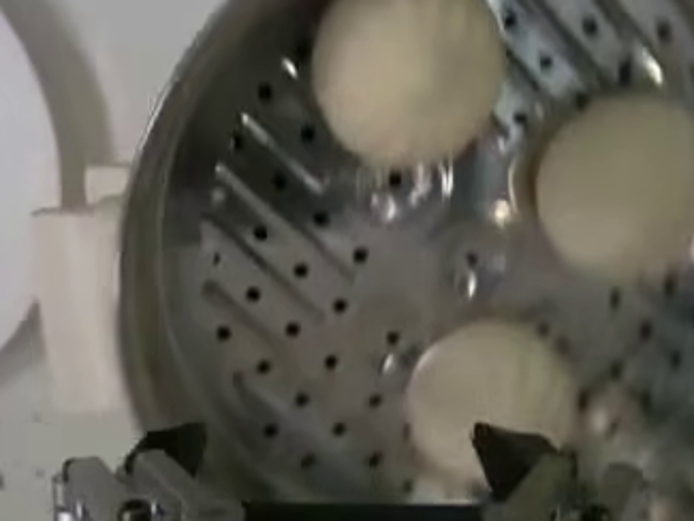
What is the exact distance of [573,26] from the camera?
304mm

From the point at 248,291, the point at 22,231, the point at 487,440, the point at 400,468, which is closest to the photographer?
the point at 487,440

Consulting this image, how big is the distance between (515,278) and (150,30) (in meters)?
0.256

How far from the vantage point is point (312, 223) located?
311 millimetres

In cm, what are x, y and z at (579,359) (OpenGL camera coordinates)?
(11.3, -4.9, -34.8)

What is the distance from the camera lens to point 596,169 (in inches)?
11.37

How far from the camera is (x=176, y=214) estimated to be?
29.8 centimetres

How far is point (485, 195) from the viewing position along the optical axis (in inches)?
12.57

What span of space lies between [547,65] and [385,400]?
0.169m

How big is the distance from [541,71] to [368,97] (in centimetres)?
9.2

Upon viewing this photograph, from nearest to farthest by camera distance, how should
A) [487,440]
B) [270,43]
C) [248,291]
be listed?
[487,440]
[270,43]
[248,291]

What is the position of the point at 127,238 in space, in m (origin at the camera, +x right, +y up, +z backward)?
(-0.075, 0.008, -0.233)

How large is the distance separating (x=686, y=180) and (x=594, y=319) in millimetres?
85

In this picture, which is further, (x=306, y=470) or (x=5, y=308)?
(x=5, y=308)

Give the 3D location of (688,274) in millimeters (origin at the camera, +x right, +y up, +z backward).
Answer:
(164, -7, -345)

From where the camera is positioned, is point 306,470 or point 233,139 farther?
point 306,470

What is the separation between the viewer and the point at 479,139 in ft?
1.023

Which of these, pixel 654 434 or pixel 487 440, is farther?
pixel 654 434

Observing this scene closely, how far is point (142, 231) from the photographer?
23.8 centimetres

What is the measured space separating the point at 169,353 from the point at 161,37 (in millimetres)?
214

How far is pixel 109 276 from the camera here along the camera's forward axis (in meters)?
0.246

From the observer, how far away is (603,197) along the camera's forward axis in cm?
29.0

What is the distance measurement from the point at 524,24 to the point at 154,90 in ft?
0.743
